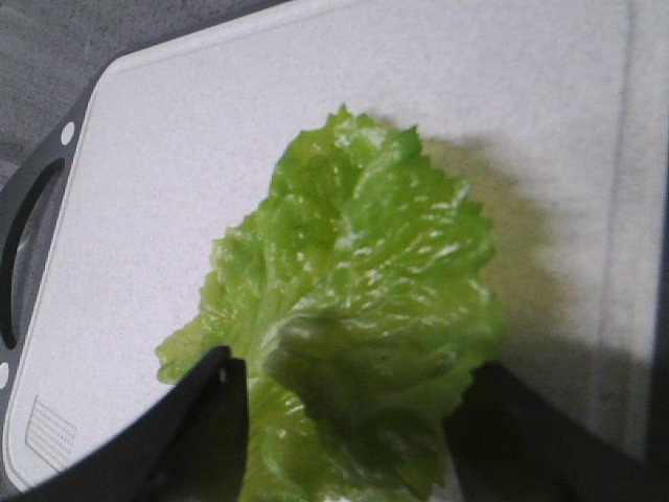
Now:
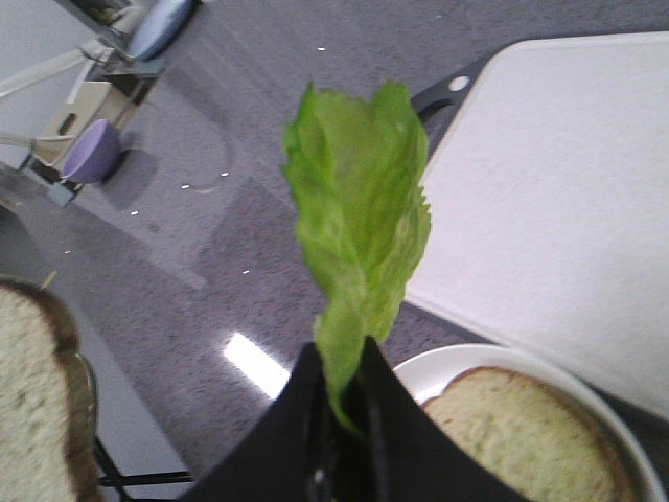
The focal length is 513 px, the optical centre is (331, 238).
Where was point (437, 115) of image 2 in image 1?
[59, 181]
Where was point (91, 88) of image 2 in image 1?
out of view
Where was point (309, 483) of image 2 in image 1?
on the gripper
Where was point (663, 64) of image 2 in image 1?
[232, 77]
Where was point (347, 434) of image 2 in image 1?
on the gripper
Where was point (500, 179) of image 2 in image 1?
[102, 285]
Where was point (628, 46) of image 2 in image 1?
[201, 53]
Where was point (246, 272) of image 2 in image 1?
out of view
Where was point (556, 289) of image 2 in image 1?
hidden
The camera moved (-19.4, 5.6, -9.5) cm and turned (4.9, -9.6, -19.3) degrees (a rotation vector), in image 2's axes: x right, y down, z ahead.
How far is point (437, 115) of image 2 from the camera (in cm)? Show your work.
Same point in image 1: (59, 181)
Lens distortion: small
Corrected for the turn = (59, 181) rotated by (-4.9, 9.6, 19.3) degrees = (186, 160)
Disparity in x = 186 - 437 = -251 px
Pixels from centre = 186 - 331 = -145 px
Depth = (focal length · move right - pixels from centre · move ahead) / disparity = (513 · (-19.4) - (-145) · (-9.5)) / (-251) = (-9952.2 - 1377.5) / (-251) = -11329.7 / (-251) = 45.1 cm
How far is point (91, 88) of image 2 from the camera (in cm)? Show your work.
Same point in image 1: out of view, so can't triangulate
Estimated depth ≈ 139.0 cm
